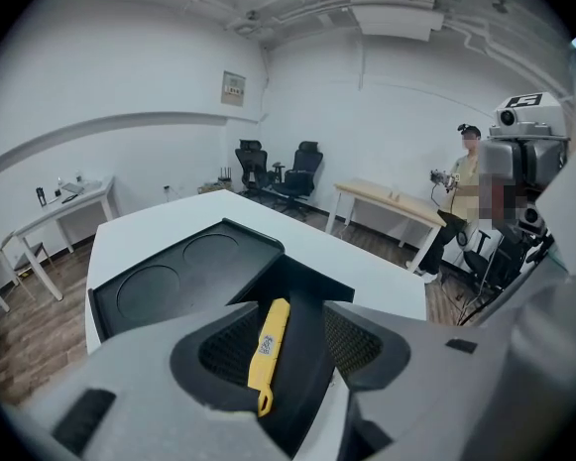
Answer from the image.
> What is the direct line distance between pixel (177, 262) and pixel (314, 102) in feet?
Best guess: 9.0 ft.
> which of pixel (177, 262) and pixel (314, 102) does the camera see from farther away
Farther: pixel (314, 102)
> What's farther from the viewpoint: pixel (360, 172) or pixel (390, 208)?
The farther one is pixel (360, 172).
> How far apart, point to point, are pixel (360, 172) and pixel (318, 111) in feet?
3.8 ft or so.
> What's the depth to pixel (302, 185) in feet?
Depth: 7.0 ft.
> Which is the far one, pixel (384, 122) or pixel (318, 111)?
That's pixel (318, 111).
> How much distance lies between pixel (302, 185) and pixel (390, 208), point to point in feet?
Roughly 4.3 ft in a straight line.
